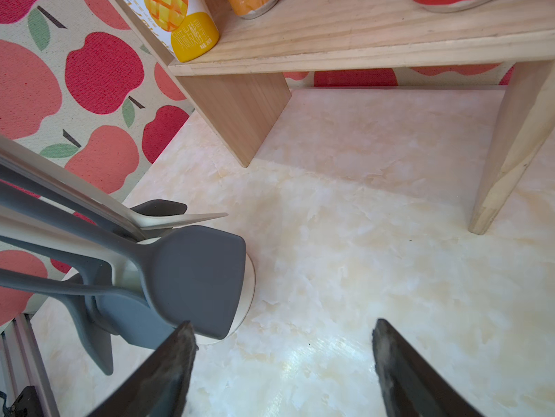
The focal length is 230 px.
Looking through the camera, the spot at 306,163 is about 16.5 inches away.
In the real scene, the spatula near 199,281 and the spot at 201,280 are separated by 0.1 inches, point to point.
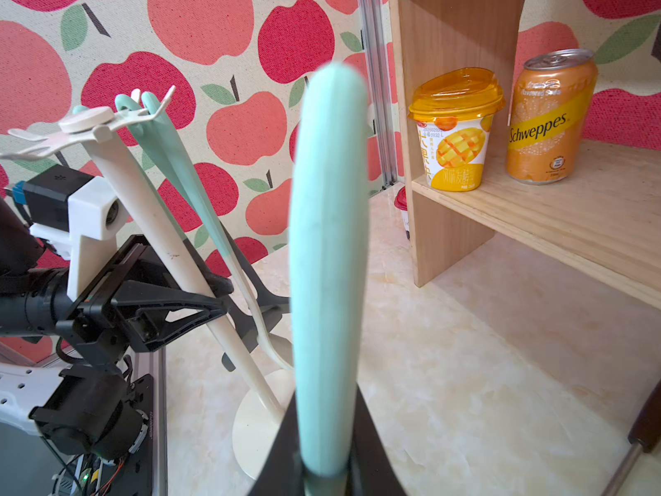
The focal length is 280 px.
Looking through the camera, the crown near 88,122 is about 5.9 inches away.
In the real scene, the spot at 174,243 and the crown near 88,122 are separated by 3.2 inches, point to point.
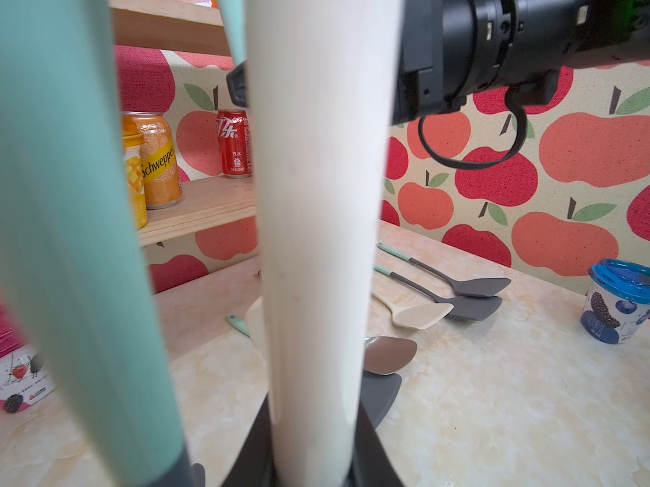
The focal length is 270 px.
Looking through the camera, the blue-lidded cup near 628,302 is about 17.6 inches away.
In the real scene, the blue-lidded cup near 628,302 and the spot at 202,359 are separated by 26.2 inches, point to point.
